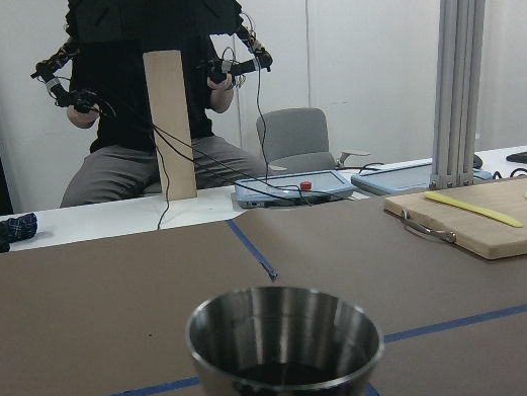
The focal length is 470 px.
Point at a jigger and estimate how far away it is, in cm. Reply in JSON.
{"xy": [282, 365], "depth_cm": 19.5}
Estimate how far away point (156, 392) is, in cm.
35.2
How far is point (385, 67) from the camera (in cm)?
277.5
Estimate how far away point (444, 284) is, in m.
0.480
